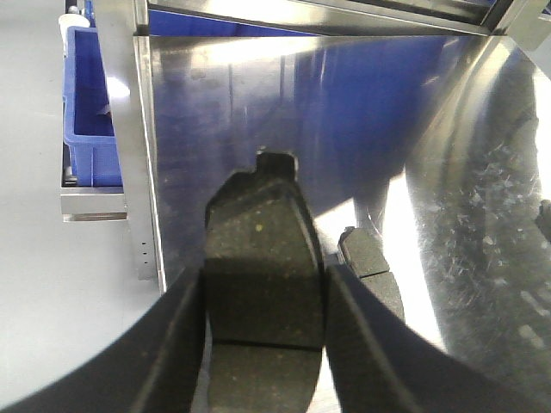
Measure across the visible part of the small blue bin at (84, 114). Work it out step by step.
Real span: about 35.8 cm
Edges: (70, 27), (97, 186)
Span in the image = sqrt((97 - 70)^2 + (186 - 27)^2) = 161 px
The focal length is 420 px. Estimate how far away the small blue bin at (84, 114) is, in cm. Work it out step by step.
Depth = focal length * real span / span in the image = 420 * 35.8 / 161 = 93.4 cm
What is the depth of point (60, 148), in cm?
138.0
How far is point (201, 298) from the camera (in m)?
0.11
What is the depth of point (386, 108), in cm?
54.3
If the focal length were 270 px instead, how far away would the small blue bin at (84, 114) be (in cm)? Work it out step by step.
Depth = focal length * real span / span in the image = 270 * 35.8 / 161 = 60.0 cm
